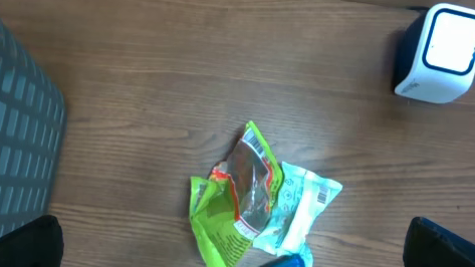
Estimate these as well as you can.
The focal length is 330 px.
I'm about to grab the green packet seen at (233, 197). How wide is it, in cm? 10.2 centimetres
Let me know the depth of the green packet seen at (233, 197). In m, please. 0.408 metres
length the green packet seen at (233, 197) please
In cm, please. 14.4 centimetres
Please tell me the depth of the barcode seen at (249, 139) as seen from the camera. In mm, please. 431 millimetres
